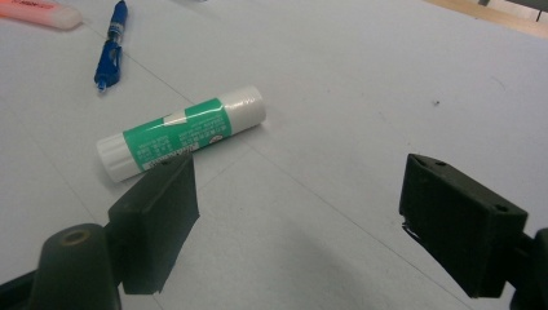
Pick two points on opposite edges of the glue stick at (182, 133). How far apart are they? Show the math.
Physical size ≈ 9.6 cm
Opposite edges: (103, 163), (264, 104)
Size in the image = √((264 − 103)² + (163 − 104)²) = 171 px
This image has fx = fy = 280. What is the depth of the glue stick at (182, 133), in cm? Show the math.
Depth = focal length × physical size ÷ size in the image = 280 × 9.6 ÷ 171 = 15.7 cm
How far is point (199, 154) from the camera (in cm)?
17.6
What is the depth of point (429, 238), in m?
0.082
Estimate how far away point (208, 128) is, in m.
0.165
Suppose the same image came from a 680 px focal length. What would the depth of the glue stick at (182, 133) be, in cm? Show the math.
Depth = focal length × physical size ÷ size in the image = 680 × 9.6 ÷ 171 = 38.2 cm
